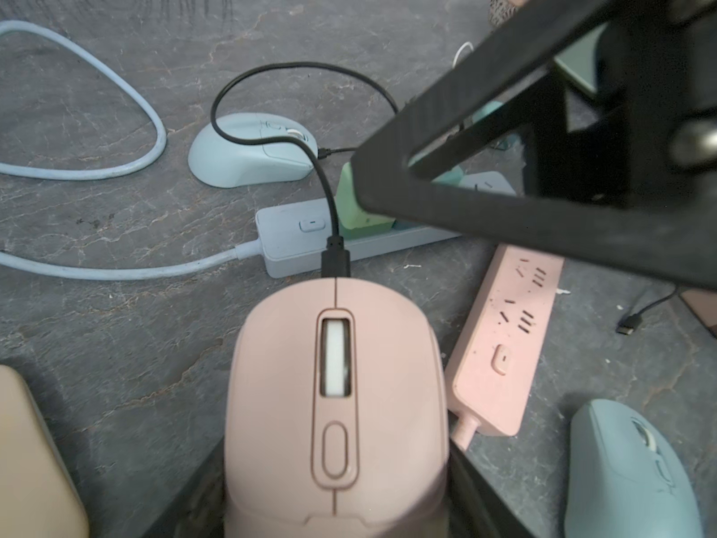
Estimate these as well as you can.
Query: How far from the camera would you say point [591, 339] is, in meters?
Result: Its depth is about 0.263 m.
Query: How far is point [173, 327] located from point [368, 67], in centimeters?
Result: Estimated: 36.7 cm.
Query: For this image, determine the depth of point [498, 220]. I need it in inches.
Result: 2.7 in.
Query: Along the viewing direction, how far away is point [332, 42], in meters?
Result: Depth: 0.401 m.
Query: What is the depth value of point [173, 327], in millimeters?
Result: That's 189 mm.
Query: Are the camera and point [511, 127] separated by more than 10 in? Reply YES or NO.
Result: NO
